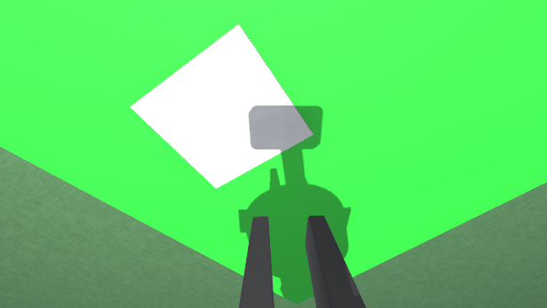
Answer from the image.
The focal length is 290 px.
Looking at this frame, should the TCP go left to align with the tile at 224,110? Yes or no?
yes
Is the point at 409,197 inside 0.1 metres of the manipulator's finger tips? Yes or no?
no
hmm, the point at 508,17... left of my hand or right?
right
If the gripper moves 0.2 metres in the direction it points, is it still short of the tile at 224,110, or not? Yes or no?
no
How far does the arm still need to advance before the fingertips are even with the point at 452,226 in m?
0.125 metres
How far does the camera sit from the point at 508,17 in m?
0.169 metres
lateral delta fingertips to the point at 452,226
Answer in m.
right 0.176 metres
